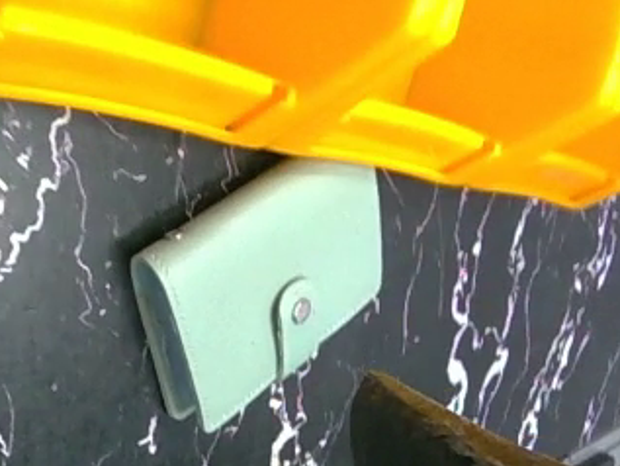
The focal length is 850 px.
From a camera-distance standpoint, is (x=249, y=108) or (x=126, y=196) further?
(x=126, y=196)

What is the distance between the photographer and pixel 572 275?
1.821ft

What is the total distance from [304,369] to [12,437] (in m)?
0.14

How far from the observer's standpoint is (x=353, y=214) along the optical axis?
1.092ft

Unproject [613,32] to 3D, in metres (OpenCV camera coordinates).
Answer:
(0.100, -0.068, 0.321)

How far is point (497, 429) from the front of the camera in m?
0.54

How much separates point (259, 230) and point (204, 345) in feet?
0.14

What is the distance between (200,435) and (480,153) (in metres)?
0.15

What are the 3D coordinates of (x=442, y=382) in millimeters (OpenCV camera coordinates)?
(68, 80, 470)

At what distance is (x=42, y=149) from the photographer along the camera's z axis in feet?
0.79

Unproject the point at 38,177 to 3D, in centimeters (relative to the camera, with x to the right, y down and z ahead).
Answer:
(-8.0, -1.7, 24.2)

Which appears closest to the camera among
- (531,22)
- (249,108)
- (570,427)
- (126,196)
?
(249,108)

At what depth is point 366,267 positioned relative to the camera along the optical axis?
1.150 ft

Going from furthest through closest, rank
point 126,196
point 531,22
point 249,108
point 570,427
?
1. point 570,427
2. point 531,22
3. point 126,196
4. point 249,108

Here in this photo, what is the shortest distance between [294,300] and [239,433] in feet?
0.23

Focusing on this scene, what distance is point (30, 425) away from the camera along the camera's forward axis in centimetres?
26.3

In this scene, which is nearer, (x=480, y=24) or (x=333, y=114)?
(x=333, y=114)

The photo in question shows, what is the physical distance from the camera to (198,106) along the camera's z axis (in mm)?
233

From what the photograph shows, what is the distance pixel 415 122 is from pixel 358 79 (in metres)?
0.06

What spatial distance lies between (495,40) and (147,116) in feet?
0.55

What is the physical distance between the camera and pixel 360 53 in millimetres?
233

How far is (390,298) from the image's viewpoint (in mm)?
406

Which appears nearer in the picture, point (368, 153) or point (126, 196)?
point (126, 196)
